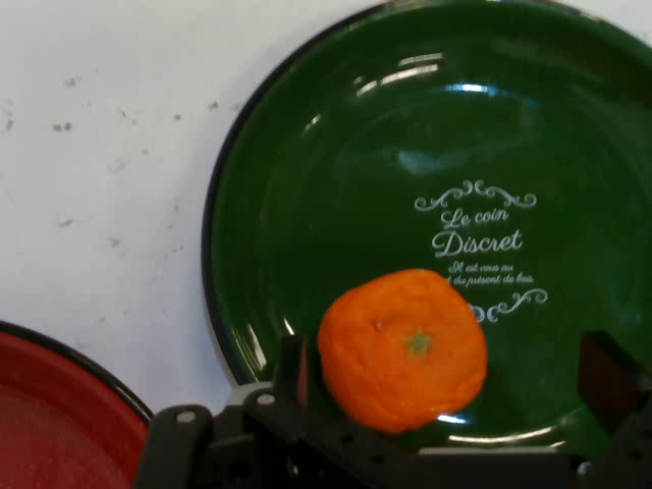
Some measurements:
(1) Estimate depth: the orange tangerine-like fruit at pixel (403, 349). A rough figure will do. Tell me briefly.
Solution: 214 mm from the camera.
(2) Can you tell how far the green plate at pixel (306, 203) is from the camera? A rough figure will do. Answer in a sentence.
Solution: The camera is 277 mm from the green plate at pixel (306, 203).
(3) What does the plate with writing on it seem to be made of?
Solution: It seems to be made of metal with a glossy enamel coating.
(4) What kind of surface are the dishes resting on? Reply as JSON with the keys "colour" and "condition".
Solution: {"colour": "white", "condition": "marked with small dark specks"}
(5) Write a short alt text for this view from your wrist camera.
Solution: Gripper over a mandarin on a green plate
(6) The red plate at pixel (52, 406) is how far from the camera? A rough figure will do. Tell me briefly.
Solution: 242 mm.
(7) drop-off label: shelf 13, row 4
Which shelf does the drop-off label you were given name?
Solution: The label names shelf 13.
